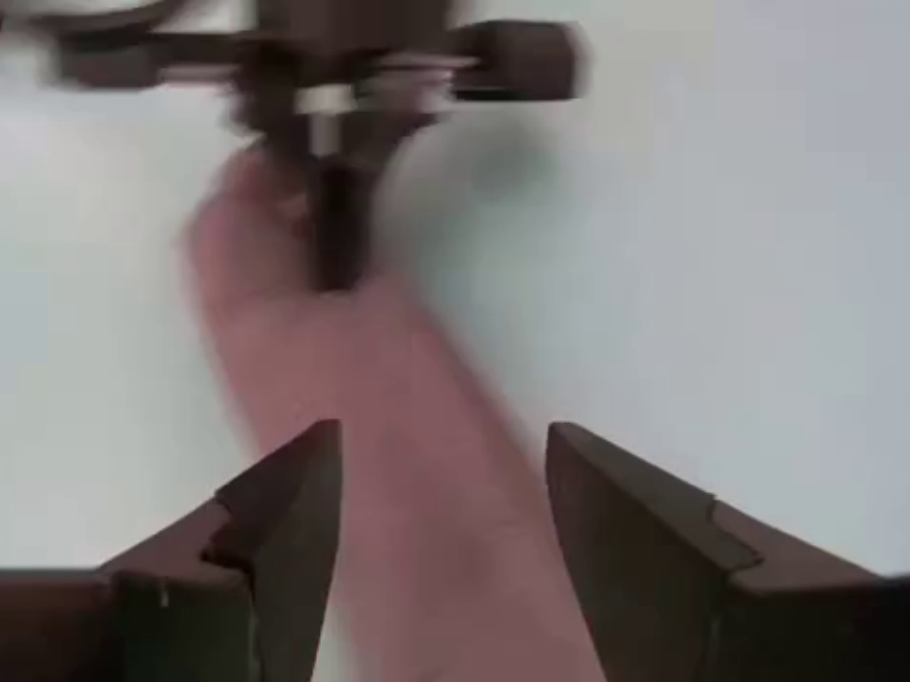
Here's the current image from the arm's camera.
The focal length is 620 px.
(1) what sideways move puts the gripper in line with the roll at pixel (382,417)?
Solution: left by 0.011 metres
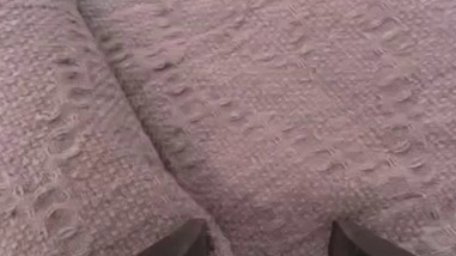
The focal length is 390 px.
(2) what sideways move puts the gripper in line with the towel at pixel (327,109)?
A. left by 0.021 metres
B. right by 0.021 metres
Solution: B
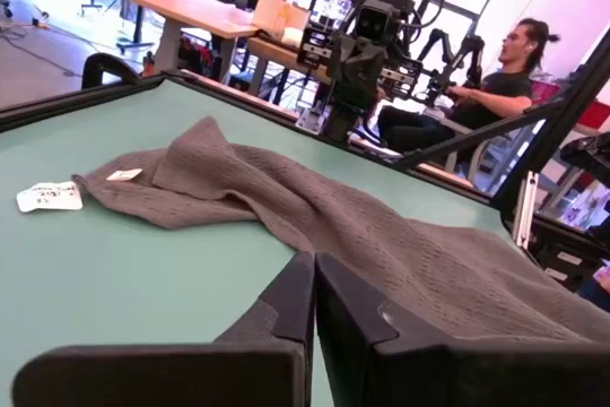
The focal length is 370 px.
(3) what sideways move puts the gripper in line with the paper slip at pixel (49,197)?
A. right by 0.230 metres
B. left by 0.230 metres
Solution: B
